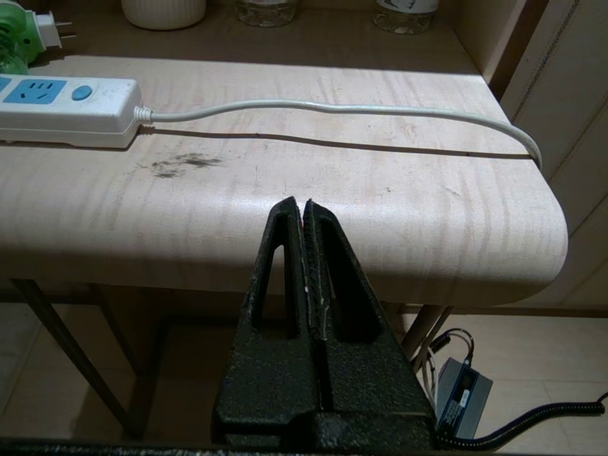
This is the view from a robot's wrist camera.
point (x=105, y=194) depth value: 25.9 cm
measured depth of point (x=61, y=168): 26.8 cm
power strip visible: Y
